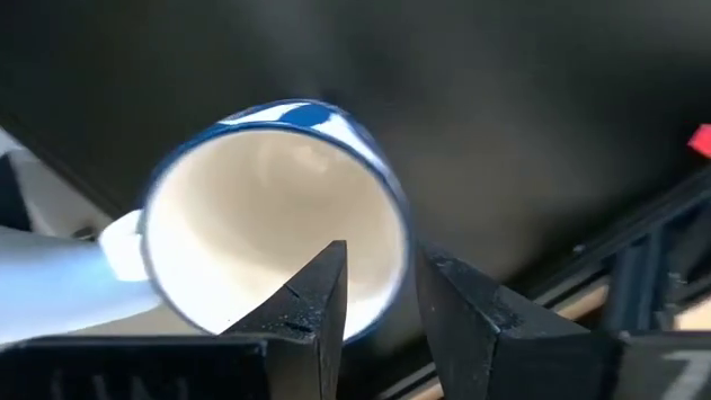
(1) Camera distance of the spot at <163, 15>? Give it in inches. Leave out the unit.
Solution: 7.4
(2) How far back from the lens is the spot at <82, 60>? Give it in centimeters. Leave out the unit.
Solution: 19.6
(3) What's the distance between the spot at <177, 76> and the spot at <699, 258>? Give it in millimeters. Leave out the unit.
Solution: 315
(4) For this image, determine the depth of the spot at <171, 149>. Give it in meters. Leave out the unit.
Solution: 0.214
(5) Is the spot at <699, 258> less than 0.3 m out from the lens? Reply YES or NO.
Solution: YES.
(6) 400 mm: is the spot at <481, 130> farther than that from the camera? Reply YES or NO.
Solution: NO.
